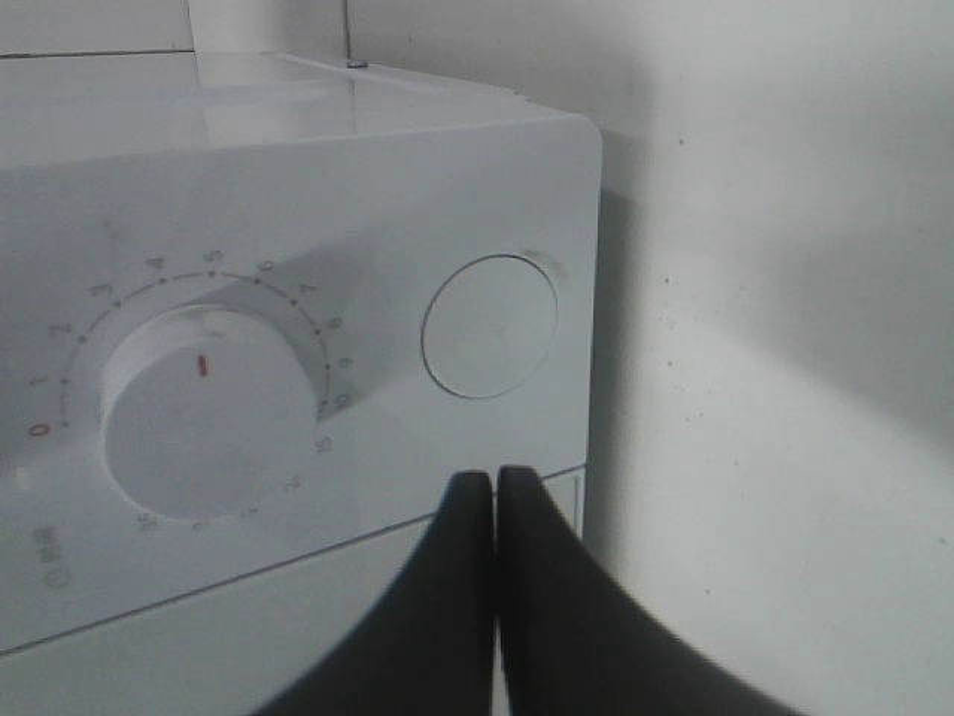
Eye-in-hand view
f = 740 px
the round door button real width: 3.6cm
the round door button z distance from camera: 17.2cm
